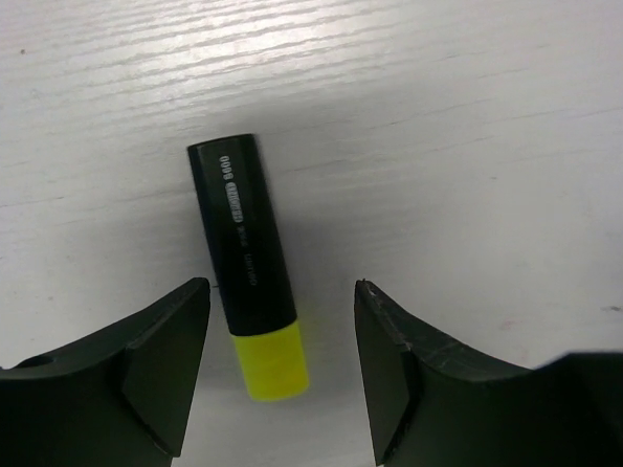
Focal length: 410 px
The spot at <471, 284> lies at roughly 177 mm from the camera.
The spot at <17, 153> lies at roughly 141 mm from the camera.
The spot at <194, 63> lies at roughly 139 mm from the camera.
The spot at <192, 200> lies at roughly 153 mm from the camera.
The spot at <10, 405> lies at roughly 47 mm from the camera.
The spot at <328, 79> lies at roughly 146 mm from the camera.
